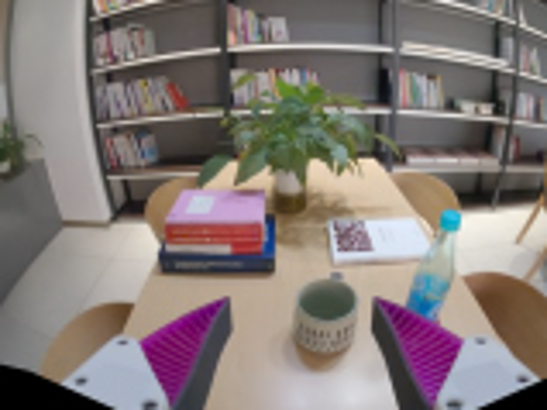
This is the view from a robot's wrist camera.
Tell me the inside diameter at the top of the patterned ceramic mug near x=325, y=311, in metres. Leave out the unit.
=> 0.088
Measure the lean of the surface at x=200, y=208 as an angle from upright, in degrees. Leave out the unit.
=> 89
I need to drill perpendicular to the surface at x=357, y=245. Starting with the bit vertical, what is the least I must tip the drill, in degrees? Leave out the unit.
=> 2
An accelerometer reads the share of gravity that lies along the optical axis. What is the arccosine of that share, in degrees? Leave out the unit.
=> 62
